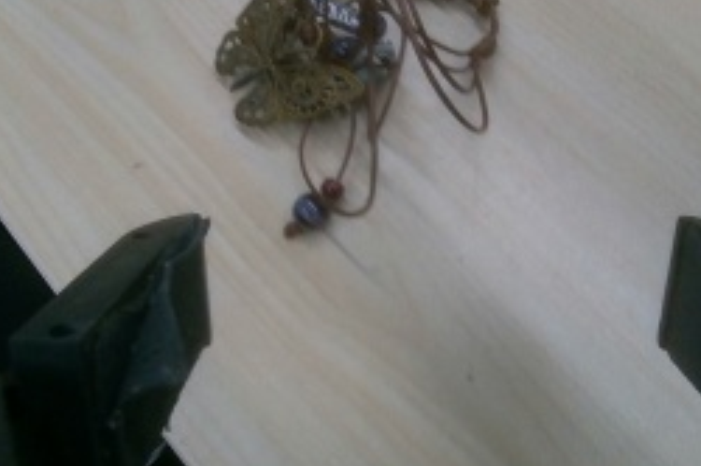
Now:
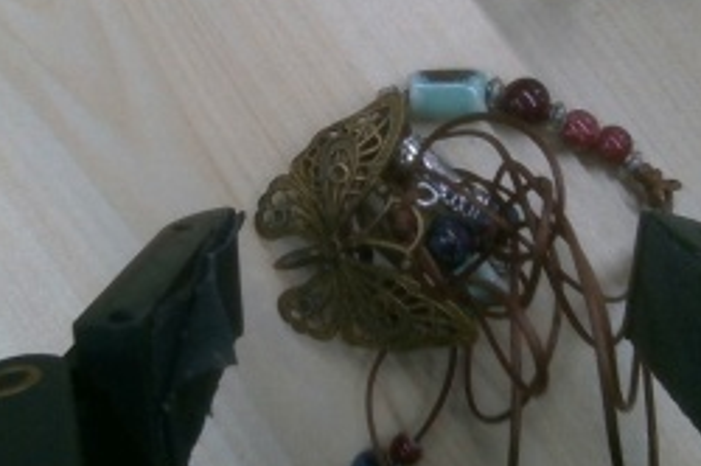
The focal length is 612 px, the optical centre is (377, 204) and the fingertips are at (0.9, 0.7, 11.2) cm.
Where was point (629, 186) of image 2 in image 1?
[466, 10]
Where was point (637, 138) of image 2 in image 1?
out of view
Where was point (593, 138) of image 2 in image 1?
out of view
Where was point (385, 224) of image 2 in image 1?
[297, 35]
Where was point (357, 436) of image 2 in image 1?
[296, 189]
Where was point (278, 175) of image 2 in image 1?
[227, 32]
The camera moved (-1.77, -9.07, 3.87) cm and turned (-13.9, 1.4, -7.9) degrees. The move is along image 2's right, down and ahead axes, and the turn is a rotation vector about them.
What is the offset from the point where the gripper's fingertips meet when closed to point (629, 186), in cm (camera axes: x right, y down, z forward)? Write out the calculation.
Match in image 1: (466, 10)
Lens distortion: small
Without the rotation = (466, 10) rotated by (13.9, -1.4, 7.9) degrees = (500, -154)
Shift in y = -154 - 186 = -340 px
Pixels from centre = -154 - 204 = -358 px
Depth = (focal length · move down - pixels from centre · move ahead) / shift = (612 · (-9.07) - (-358) · 3.87) / (-340) = (-5550.84 - (-1385.46)) / (-340) = -4165.38 / (-340) = 12.3 cm
Right of the camera = (x - centre x) · depth / focal length = (629 - 377) · 12.3 / 612 = 5.1 cm
Down from the camera = (y - centre y) · depth / focal length = (186 - 204) · 12.3 / 612 = -0.4 cm
Offset = (right, down, depth) - fingertips = (5.1, -0.4, 12.3) - (0.9, 0.7, 11.2) = (4.2, -1.1, 1.1) cm
If I closed now, would that point be between the fingertips? maybe
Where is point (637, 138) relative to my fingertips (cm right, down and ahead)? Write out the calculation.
Match in image 1: out of view, so can't triangulate
Estimated depth ≈ 12.3 cm
Right of the camera = (x - centre x) · depth / focal length = (637 - 377) · 12.3 / 612 = 5.2 cm
Down from the camera = (y - centre y) · depth / focal length = (138 - 204) · 12.3 / 612 = -1.3 cm
Offset = (right, down, depth) - fingertips = (5.2, -1.3, 12.3) - (0.9, 0.7, 11.2) = (4.3, -2.0, 1.1) cm
If I closed now, would that point be between the fingertips? no
